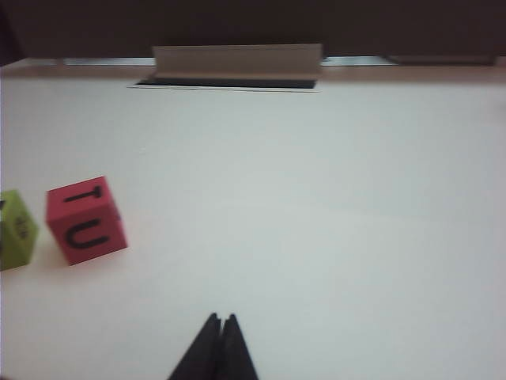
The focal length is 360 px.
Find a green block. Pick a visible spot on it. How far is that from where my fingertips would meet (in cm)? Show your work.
Where the fingertips would meet: pixel (223, 329), depth ≈ 9.6 cm
Green block: pixel (20, 229), depth ≈ 31.6 cm
Ahead = object depth - fingertip depth = 31.6 - 9.6 = 22.0 cm
Right of the fingertips ≈ -19.9 cm
Down from the fingertips ≈ -0.1 cm
Straight-line distance = sqrt(ahead^2 + right^2 + down^2) = sqrt(22.0^2 + (-19.9)^2 + (-0.1)^2) = 29.7 cm
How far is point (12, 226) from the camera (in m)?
0.30
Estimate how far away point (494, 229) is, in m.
0.30
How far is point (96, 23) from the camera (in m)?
0.83
